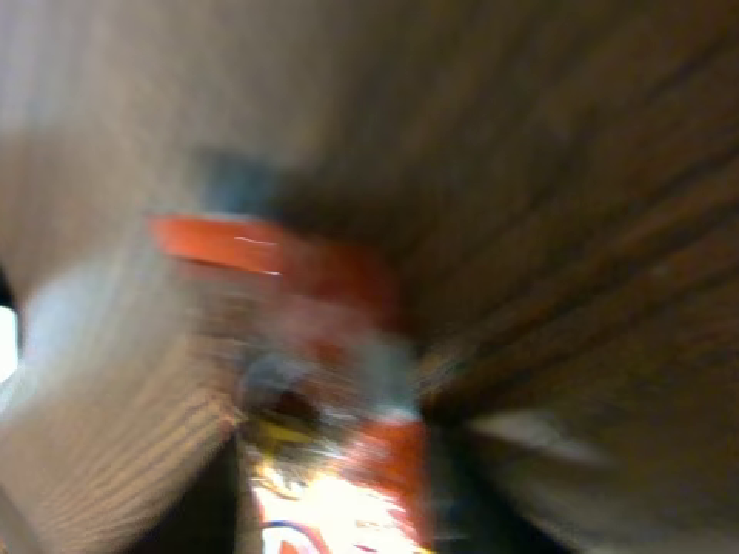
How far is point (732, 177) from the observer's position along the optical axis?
5.2 cm

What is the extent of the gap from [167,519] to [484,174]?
0.059 metres

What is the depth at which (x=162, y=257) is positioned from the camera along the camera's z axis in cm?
11.9

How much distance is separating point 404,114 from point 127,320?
11.2 centimetres

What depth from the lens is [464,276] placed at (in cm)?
7.4

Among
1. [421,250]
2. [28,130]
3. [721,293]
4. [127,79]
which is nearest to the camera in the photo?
[721,293]

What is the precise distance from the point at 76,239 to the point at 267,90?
9.9 cm

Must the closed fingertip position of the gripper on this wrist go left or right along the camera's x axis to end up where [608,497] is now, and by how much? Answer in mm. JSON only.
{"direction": "right", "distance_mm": 42}

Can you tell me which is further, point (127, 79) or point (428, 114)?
point (127, 79)

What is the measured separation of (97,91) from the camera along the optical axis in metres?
0.109

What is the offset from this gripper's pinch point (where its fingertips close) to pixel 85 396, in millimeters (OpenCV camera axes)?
(-107, 14, 98)

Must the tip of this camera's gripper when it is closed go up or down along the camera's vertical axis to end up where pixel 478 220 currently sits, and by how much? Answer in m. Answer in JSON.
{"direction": "up", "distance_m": 0.042}

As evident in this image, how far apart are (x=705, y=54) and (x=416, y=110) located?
3.2 centimetres

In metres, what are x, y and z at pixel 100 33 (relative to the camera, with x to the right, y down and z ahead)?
(-0.057, -0.052, 0.100)

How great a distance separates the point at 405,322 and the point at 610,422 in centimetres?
3.2

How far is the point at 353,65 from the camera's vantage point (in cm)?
7.0

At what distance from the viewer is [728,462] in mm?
63

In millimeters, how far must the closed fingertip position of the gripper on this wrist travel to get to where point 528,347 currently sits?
45

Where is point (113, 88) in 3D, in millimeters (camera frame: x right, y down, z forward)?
(-57, -42, 105)

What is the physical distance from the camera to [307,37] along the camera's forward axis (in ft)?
0.239

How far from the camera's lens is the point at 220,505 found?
0.063m

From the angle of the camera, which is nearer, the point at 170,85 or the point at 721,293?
the point at 721,293

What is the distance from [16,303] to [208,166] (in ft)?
0.542

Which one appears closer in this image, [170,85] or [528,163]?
[528,163]

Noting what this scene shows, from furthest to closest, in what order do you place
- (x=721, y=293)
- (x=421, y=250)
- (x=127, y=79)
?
(x=127, y=79)
(x=421, y=250)
(x=721, y=293)

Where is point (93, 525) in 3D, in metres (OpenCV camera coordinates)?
(-0.156, 0.141, 0.269)

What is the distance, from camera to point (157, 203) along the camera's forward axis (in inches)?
4.43
